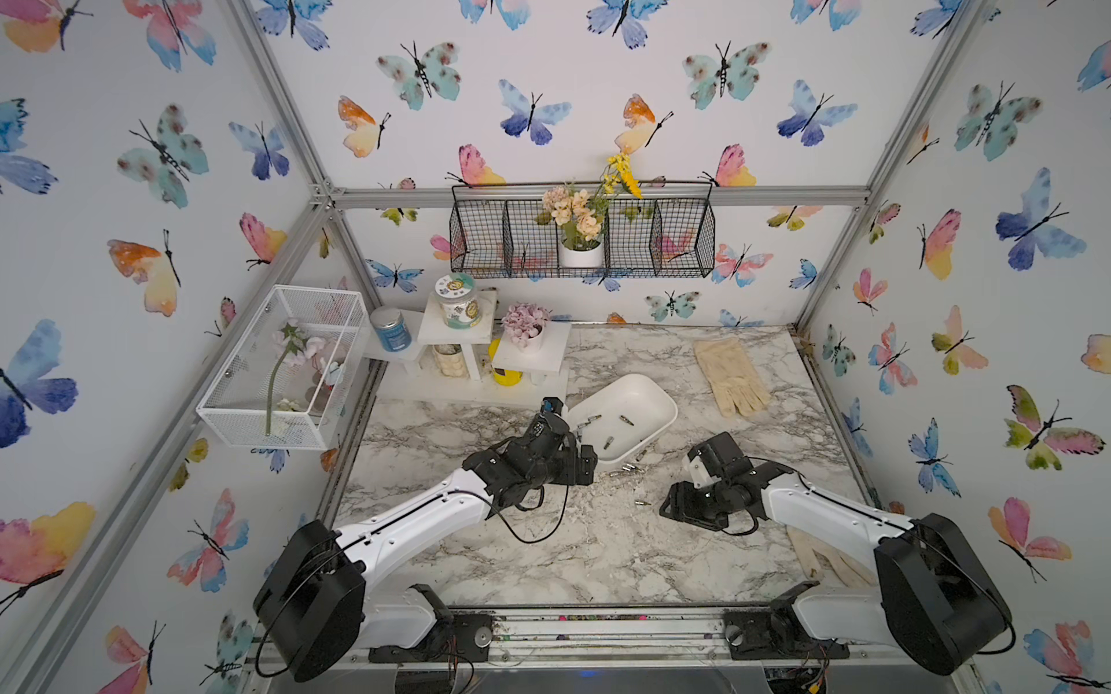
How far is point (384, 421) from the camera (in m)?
1.042
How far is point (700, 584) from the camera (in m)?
0.814
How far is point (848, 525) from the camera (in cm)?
50.2
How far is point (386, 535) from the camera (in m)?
0.465
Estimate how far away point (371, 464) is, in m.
0.969
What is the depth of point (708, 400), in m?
1.079
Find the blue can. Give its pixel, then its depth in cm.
(393, 333), 92.1 cm
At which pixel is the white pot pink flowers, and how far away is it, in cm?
(525, 322), 88.5 cm
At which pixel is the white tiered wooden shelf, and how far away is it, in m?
(478, 366), 1.070 m
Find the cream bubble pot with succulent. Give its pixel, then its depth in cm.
(450, 358), 105.2 cm
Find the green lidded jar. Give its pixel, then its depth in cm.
(460, 305), 85.9 cm
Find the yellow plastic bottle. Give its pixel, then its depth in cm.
(506, 378), 105.2 cm
